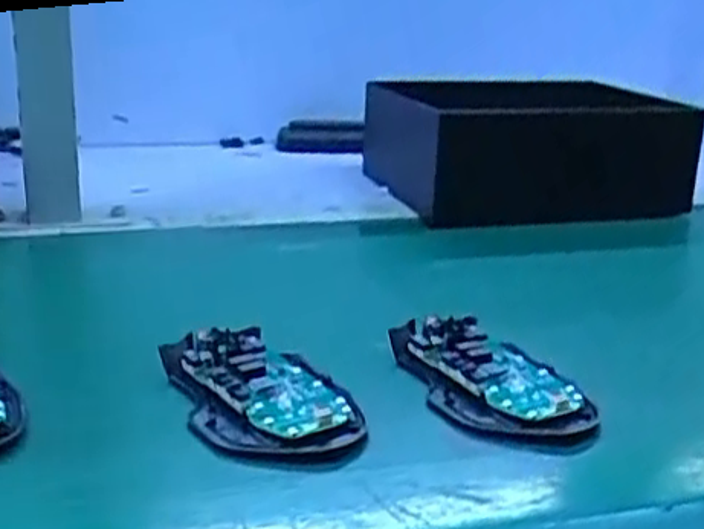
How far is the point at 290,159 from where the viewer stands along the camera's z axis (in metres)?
0.90

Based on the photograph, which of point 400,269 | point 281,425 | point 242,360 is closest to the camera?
point 281,425

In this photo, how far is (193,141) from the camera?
94.0 centimetres

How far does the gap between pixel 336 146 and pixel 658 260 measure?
32.7 centimetres

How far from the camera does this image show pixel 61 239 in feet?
2.19

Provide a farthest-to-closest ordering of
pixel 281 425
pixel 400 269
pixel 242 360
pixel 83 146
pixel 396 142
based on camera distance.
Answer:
pixel 83 146 > pixel 396 142 > pixel 400 269 > pixel 242 360 > pixel 281 425

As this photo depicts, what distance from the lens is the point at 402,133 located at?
743 millimetres

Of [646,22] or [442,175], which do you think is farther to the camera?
[646,22]

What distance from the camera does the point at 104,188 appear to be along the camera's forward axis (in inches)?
32.41

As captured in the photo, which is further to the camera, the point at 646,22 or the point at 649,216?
the point at 646,22

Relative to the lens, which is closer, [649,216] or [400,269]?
[400,269]

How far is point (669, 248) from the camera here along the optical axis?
0.77 m

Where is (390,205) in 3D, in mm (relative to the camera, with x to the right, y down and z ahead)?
(30, -46, 758)

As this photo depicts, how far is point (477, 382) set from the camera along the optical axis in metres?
0.45

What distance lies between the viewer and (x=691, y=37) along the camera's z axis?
39.38 inches

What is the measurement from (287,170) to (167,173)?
0.364 feet

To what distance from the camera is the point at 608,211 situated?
0.75m

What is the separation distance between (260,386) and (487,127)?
1.152 ft

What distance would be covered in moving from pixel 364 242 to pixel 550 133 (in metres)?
0.17

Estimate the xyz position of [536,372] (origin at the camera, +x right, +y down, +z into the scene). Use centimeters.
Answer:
(9.0, 5.2, 46.9)

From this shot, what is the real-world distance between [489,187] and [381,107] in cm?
12.1

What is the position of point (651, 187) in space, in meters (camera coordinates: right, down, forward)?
(0.236, -0.061, 0.762)
